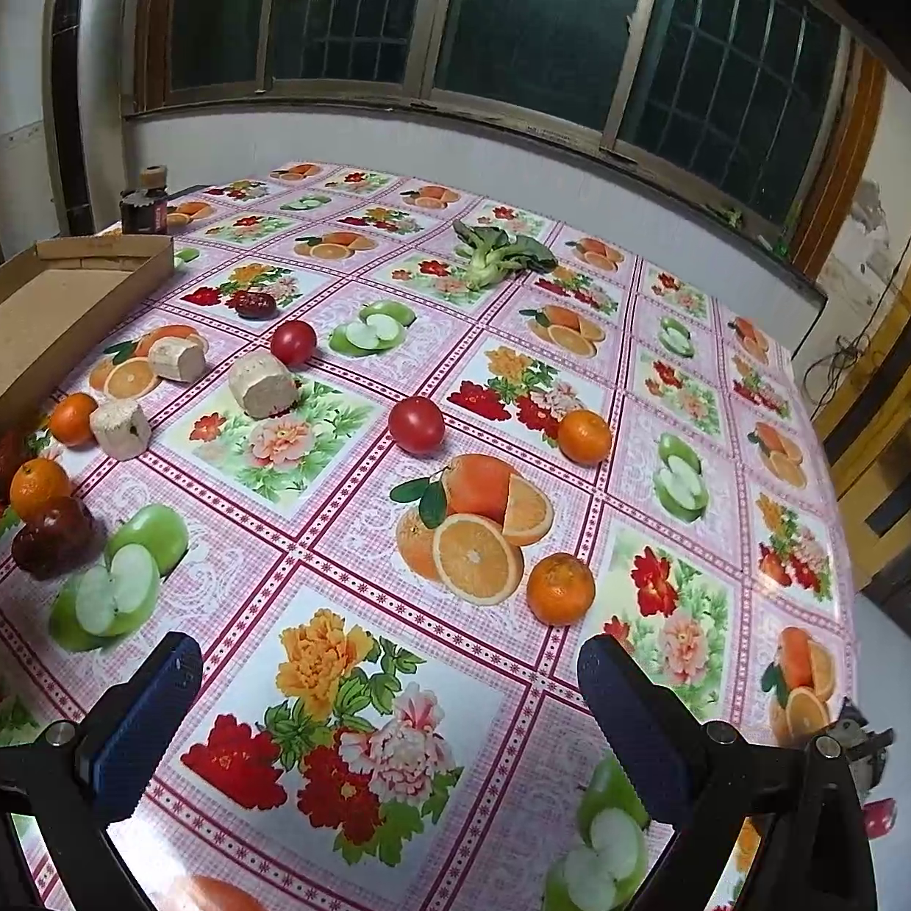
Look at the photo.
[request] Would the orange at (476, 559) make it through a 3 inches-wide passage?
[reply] Yes.
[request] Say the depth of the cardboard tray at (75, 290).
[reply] 13.2 inches.
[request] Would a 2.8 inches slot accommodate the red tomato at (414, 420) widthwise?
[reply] Yes.
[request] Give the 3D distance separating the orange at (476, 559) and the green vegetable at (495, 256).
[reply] 12.1 inches.
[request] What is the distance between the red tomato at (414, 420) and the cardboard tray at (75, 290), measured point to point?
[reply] 15.2 inches.
